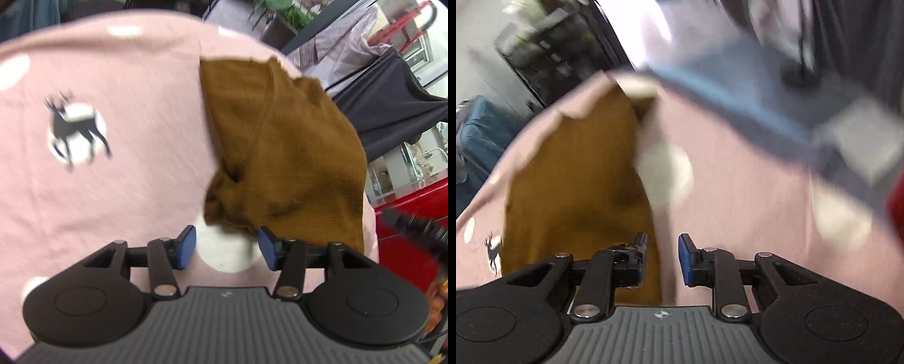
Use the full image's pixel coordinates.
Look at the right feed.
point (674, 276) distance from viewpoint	21 centimeters
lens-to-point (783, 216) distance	21 centimeters
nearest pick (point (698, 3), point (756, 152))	point (756, 152)
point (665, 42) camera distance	204 centimeters
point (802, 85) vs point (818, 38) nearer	point (818, 38)
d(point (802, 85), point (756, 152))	121 centimeters
